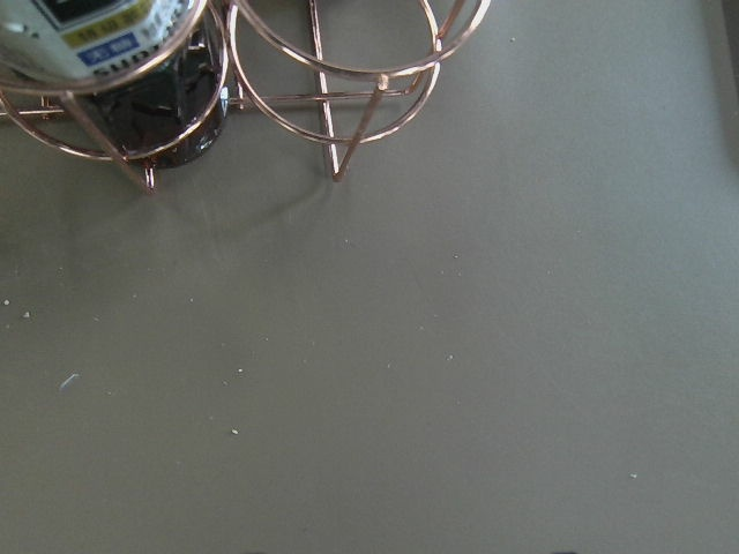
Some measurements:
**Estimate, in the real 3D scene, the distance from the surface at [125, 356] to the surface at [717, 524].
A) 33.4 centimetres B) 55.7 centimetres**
A) 33.4 centimetres

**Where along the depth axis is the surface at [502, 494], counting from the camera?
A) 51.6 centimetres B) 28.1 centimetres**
B) 28.1 centimetres

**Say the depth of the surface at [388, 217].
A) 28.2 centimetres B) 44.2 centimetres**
A) 28.2 centimetres

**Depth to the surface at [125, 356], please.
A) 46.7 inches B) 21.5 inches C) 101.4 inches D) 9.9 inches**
D) 9.9 inches

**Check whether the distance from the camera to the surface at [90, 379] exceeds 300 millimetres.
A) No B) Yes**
A) No

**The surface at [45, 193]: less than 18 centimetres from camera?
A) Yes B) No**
B) No

